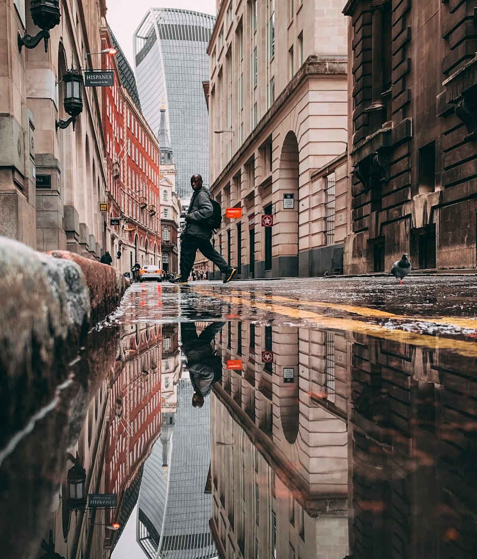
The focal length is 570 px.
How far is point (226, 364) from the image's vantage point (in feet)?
6.79

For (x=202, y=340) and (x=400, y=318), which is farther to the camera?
(x=400, y=318)

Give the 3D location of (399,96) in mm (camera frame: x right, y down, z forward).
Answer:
(4659, -5289, 16545)

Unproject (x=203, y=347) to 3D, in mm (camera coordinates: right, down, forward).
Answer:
(-156, 302, 2540)

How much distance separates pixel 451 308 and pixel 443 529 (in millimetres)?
3576

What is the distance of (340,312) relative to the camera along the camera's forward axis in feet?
13.3

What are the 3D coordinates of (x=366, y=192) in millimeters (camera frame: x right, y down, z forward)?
(4195, -2856, 18717)

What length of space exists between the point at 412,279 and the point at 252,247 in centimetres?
2445

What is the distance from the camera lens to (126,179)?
59254 millimetres

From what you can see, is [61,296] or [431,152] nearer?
[61,296]

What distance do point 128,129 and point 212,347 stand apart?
62.0m

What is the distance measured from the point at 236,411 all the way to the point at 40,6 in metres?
9.72

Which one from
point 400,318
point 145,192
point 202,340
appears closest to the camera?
point 202,340

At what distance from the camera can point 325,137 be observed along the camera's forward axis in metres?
23.2

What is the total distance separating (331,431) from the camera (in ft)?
3.55

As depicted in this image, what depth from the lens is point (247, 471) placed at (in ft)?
2.94

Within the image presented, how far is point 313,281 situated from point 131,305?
9.39 meters

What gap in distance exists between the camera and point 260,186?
3229 cm

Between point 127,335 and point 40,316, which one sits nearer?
point 40,316

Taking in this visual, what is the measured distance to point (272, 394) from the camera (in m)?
1.51

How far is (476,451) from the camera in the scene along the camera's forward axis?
0.87 metres

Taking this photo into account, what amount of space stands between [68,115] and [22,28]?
250 inches

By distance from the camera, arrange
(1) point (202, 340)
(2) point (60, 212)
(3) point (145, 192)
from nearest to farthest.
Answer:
(1) point (202, 340) → (2) point (60, 212) → (3) point (145, 192)
